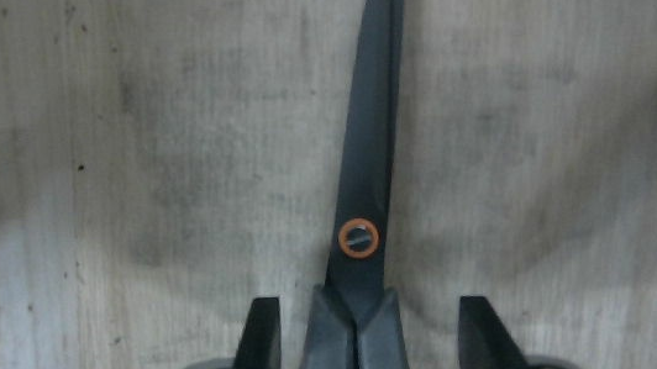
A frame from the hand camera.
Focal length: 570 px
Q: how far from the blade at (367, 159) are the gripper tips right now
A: Something like 5.8 cm.
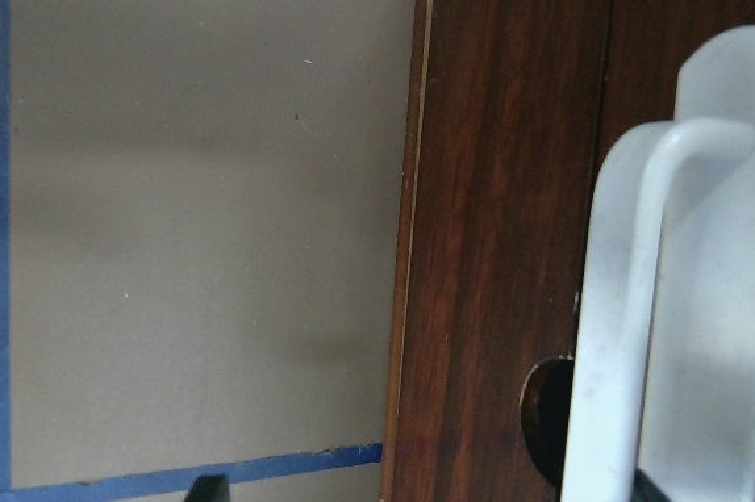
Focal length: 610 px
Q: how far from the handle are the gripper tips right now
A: Something like 9.8 cm.
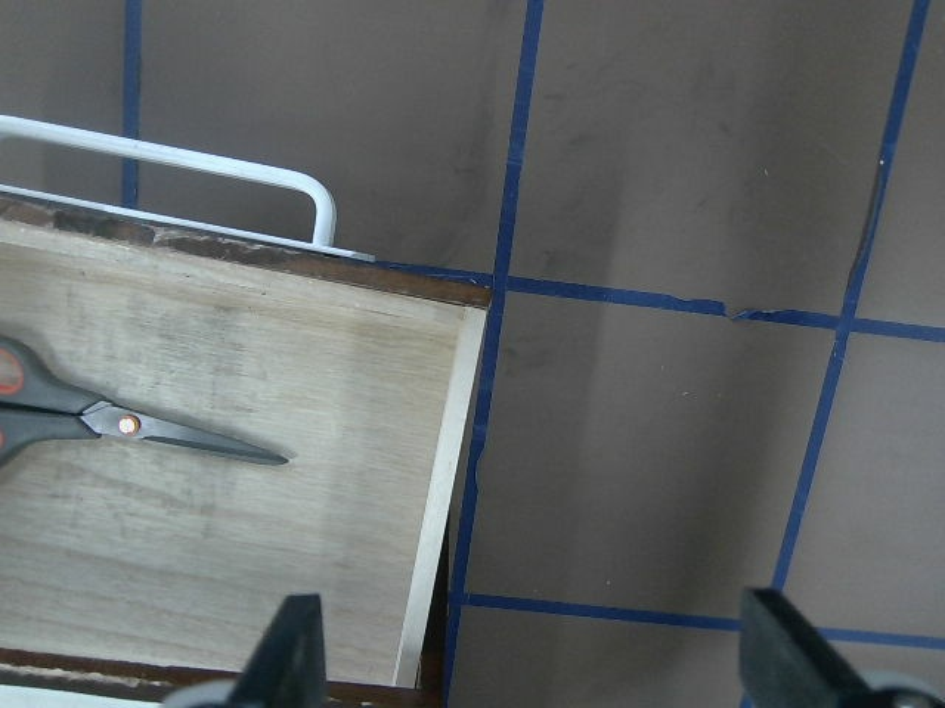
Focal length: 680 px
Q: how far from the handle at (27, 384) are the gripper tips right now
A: Something like 29.5 cm.
